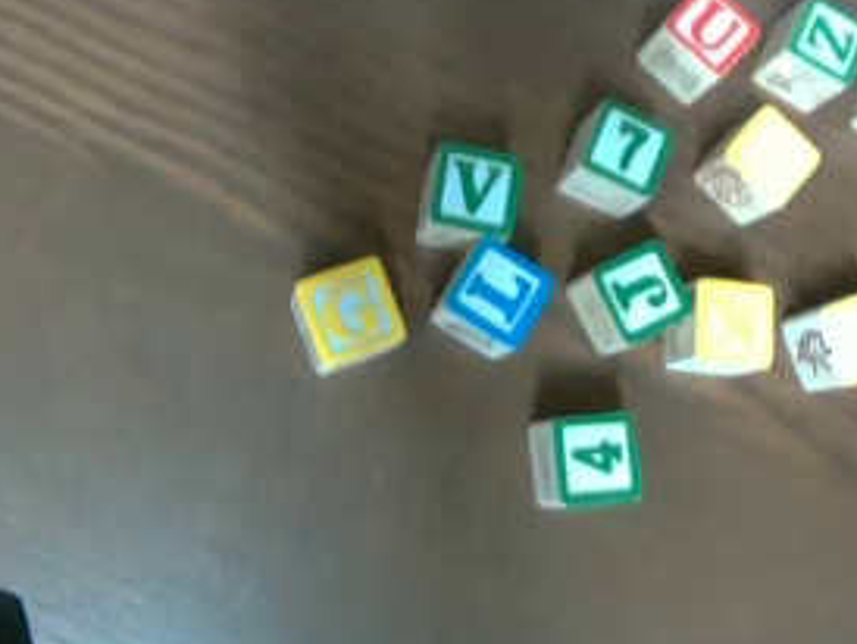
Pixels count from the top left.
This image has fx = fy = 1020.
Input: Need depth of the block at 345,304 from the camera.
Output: Roughly 339 millimetres.
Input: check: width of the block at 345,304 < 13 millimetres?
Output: No.
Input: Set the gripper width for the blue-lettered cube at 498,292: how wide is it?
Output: Roughly 32 millimetres.
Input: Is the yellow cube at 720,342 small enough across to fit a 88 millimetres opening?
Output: Yes.
